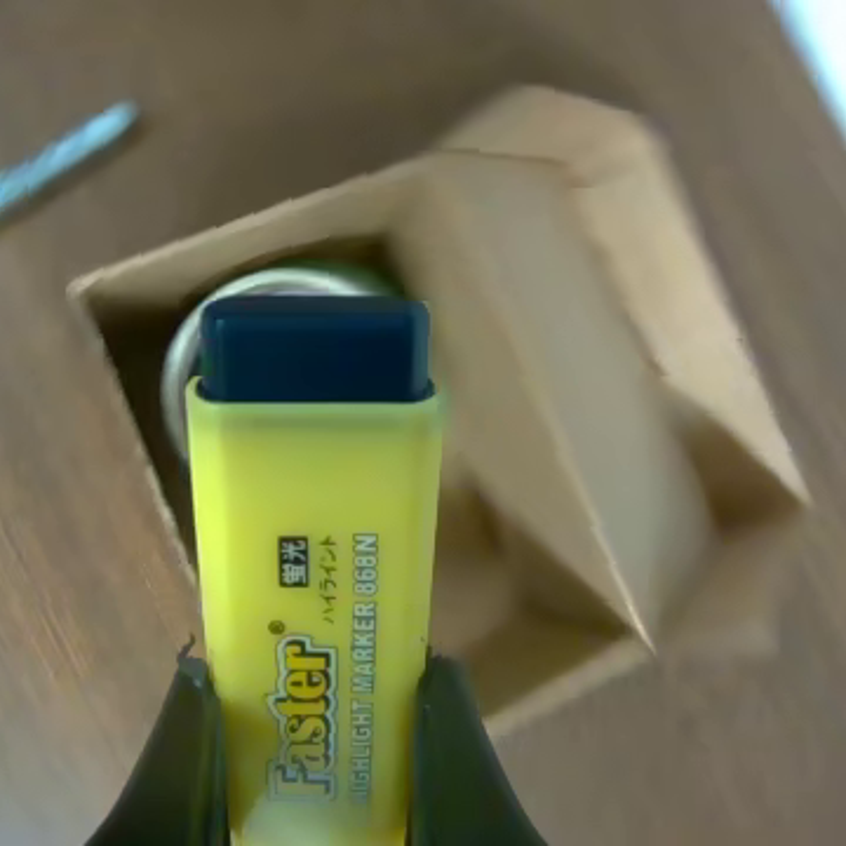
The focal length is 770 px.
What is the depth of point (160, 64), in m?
0.363
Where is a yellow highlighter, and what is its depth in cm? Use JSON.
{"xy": [316, 414], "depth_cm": 7.1}
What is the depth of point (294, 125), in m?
0.371
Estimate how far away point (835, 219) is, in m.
0.414
